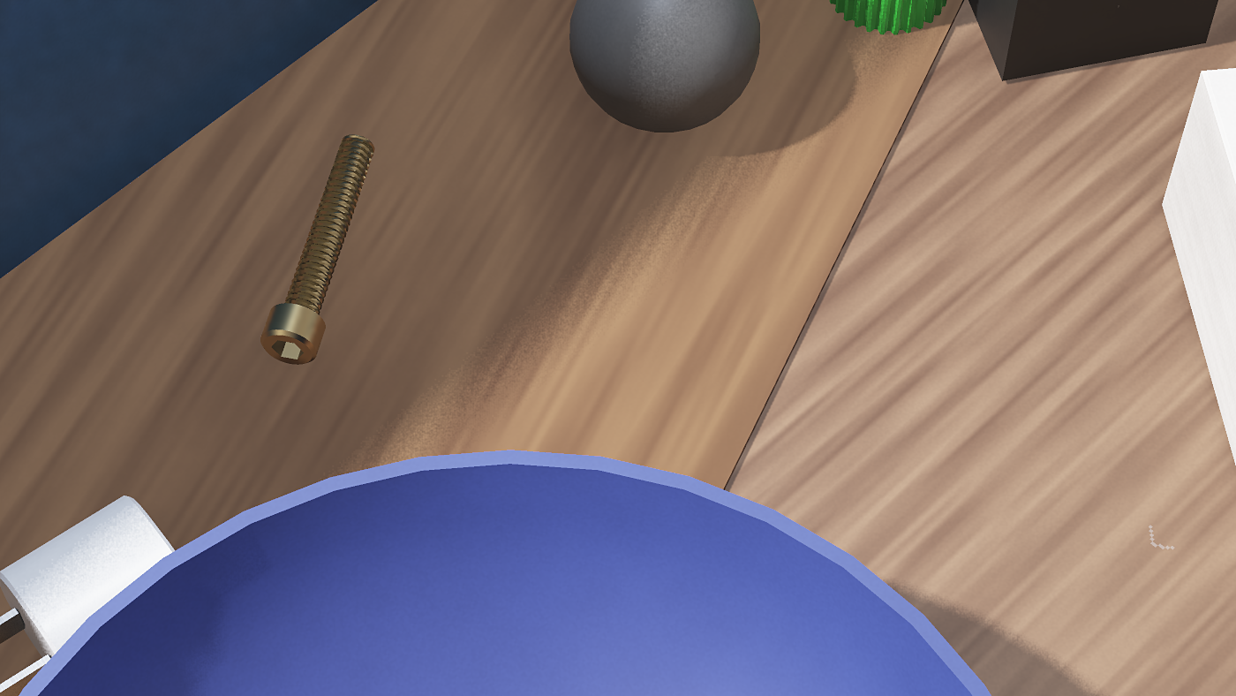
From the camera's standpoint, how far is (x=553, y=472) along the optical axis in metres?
0.458

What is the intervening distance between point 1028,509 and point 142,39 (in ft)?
0.698

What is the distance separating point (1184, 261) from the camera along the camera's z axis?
54.3cm

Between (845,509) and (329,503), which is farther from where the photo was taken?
(845,509)

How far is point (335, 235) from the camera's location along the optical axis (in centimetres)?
54.1

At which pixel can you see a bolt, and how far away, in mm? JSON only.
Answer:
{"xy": [319, 259], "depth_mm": 536}

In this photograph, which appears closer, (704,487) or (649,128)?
(704,487)

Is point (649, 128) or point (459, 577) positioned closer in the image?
point (459, 577)

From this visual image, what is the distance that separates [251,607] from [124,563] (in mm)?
33

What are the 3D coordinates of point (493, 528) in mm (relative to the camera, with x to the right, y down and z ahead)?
(-23, 34, 466)

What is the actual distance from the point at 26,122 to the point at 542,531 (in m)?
0.147

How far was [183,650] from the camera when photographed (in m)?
0.454

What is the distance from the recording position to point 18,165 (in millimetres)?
526

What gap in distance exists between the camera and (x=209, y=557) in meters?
0.450

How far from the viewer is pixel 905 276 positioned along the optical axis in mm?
547

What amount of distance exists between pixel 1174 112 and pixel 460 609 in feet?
0.705

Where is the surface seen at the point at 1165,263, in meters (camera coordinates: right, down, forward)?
(0.121, -0.019, 0.548)

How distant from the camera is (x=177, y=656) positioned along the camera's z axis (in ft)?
1.487
